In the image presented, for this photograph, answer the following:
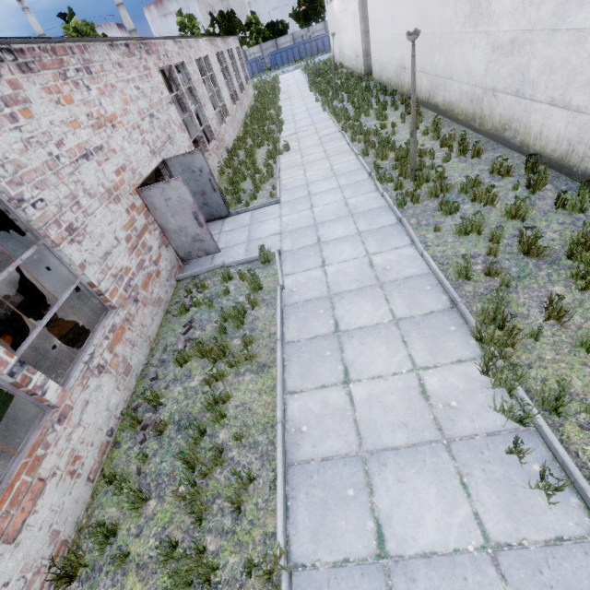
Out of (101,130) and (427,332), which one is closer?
(427,332)

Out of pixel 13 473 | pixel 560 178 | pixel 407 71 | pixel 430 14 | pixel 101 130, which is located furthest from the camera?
pixel 407 71

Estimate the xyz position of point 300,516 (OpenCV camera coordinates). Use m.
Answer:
(0.06, 2.54, 3.38)

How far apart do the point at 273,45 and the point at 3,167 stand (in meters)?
64.0

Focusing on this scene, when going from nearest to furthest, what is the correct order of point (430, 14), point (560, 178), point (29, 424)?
point (29, 424), point (560, 178), point (430, 14)

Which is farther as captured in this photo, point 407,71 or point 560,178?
point 407,71

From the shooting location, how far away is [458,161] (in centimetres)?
865

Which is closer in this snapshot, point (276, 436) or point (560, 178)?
point (276, 436)

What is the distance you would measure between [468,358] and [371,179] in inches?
269

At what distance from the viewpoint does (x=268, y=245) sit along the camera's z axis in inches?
315

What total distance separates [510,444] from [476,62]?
35.7 ft

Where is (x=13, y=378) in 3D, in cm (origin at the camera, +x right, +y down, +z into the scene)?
(-344, 102, 360)

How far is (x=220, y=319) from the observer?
6.02 meters

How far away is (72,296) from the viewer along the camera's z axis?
8.63 meters

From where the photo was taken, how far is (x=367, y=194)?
8.63m

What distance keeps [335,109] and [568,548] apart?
1799cm

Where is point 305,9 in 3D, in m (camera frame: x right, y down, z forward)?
(1.79, -48.06, 49.69)

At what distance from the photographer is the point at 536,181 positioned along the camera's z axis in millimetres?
6535

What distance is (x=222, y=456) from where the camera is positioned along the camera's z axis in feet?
13.5

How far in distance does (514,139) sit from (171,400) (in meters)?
10.6

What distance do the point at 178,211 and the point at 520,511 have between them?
803 cm

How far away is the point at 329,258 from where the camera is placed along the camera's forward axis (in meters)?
6.85

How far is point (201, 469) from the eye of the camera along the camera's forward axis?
3791 mm
